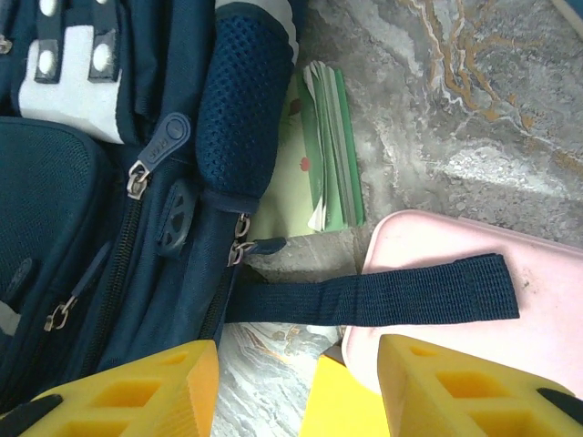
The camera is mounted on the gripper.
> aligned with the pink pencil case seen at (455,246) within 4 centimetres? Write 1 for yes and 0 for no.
0
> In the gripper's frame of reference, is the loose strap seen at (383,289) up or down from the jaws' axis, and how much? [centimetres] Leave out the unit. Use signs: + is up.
-2.6
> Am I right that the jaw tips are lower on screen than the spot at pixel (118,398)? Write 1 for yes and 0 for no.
0
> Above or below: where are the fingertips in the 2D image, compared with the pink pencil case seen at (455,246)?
below
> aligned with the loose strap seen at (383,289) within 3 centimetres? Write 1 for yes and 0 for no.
0
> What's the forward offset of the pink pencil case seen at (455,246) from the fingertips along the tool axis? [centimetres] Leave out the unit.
5.8
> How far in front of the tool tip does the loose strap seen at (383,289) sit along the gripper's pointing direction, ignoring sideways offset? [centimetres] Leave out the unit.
6.1
